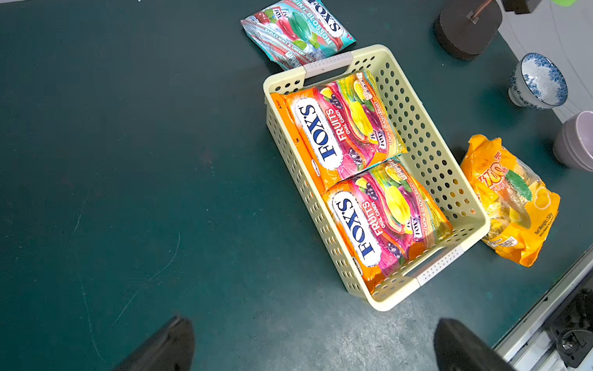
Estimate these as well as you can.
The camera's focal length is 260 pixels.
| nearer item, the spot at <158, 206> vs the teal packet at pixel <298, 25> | spot at <158, 206> |
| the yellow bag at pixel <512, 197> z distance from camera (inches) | 15.4 |
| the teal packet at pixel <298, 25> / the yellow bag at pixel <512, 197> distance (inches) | 17.1 |
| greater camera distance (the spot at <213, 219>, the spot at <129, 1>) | spot at <129, 1> |
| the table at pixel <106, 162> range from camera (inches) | 13.6 |
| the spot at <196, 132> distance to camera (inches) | 14.9 |
